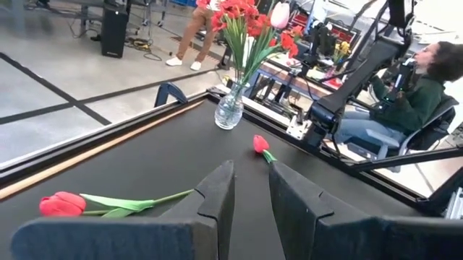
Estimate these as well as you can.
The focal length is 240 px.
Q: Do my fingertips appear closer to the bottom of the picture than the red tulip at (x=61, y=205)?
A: No.
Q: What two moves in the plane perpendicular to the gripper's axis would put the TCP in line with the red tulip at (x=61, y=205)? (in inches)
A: You'd move 8.6 inches left and 4.9 inches down.
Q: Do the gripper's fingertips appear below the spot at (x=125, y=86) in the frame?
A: Yes.
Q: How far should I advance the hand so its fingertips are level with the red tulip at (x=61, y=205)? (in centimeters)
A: 13.7 centimeters ahead.
